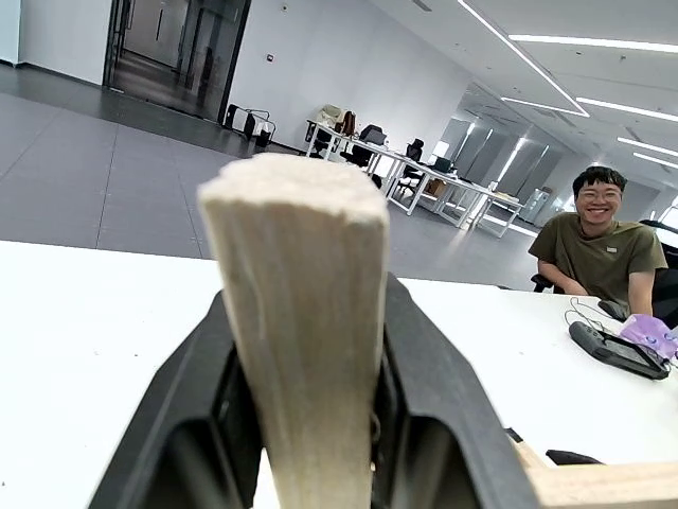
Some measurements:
The surface at 407,323 appears at a camera distance of 64 millimeters.
As the crow flies, the surface at 332,440 to the surface at 484,396 is 33 millimeters.
From the surface at 598,255 to the surface at 288,488 it is 1607 millimeters.
A string stretched from the surface at 305,401 to the surface at 111,286 would measure 363 millimeters.
The surface at 598,255 is at a depth of 1281 millimeters.
The surface at 111,286 is at a depth of 343 millimeters.
